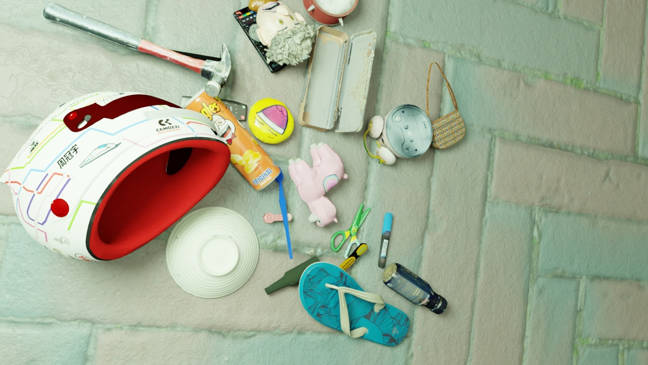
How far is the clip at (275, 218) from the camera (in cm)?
93.1
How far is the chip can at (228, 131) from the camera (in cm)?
88.5
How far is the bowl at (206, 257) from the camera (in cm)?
87.0
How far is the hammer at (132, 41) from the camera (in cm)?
83.7
